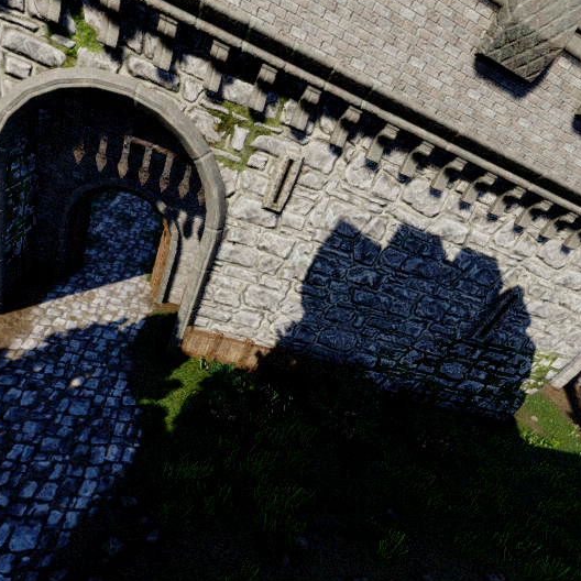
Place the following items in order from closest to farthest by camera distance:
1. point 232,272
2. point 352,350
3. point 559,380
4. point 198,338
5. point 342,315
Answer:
point 232,272 < point 198,338 < point 342,315 < point 352,350 < point 559,380

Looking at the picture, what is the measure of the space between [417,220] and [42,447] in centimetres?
1046

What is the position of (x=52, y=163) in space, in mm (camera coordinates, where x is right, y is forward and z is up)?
(-6872, 9813, 3643)

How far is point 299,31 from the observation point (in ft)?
22.4

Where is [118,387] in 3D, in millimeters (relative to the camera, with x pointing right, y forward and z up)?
(-4498, 8790, -2543)

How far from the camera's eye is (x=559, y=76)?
321 inches

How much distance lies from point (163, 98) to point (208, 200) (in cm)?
227

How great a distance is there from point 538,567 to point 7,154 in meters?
16.2

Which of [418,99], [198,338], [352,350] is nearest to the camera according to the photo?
[418,99]

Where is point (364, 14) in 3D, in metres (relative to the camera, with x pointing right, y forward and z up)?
(1.36, 6.90, 5.15)

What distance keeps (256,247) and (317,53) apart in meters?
4.44

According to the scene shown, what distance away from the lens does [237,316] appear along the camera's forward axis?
10.6 meters

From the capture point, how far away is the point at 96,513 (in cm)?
630

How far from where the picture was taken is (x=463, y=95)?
7994mm

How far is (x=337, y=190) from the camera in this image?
912 centimetres

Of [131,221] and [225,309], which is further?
[131,221]

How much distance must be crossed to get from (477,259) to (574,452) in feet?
37.9

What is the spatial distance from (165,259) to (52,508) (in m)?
7.79

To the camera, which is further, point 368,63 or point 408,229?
point 408,229

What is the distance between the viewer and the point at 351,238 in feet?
32.4

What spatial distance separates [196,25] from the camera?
6555 mm

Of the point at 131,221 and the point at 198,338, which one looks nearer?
the point at 198,338

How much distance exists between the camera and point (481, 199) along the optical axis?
9944 mm
